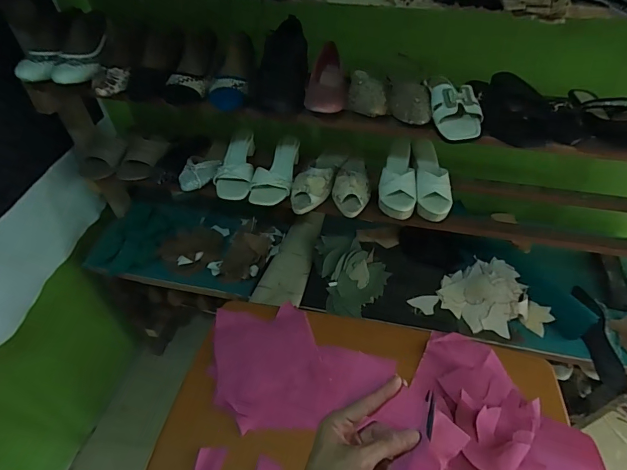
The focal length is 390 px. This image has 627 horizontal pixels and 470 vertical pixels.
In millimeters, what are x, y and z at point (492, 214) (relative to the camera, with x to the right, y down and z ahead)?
(569, -65, 1256)

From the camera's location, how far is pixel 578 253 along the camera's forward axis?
110.5cm

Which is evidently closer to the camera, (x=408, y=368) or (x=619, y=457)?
(x=408, y=368)

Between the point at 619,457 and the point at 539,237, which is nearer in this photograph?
the point at 539,237

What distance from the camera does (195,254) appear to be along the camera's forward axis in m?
1.087

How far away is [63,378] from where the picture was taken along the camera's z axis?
1151 millimetres

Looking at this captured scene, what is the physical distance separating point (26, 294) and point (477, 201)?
50.02 inches

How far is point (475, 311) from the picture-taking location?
994 mm

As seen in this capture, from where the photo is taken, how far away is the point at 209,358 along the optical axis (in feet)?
2.629

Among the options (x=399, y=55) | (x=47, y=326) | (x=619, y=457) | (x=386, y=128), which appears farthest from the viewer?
(x=619, y=457)

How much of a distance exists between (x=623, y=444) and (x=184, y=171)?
163.2 centimetres

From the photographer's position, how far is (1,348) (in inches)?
37.26

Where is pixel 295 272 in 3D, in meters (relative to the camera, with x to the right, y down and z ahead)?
(-0.049, 0.102, 1.057)

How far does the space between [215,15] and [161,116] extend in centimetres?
37.7

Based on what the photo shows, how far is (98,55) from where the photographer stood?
2.720 feet

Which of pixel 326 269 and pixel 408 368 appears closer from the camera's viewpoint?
pixel 408 368

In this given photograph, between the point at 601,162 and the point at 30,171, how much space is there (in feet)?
4.718

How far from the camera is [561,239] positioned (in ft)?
3.775

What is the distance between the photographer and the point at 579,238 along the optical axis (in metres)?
1.134

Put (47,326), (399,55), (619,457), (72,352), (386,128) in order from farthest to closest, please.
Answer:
(619,457), (72,352), (47,326), (399,55), (386,128)

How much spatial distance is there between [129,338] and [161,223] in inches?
18.81

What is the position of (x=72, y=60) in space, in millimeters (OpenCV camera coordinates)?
(-472, -341, 771)

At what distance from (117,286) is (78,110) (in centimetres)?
57.5
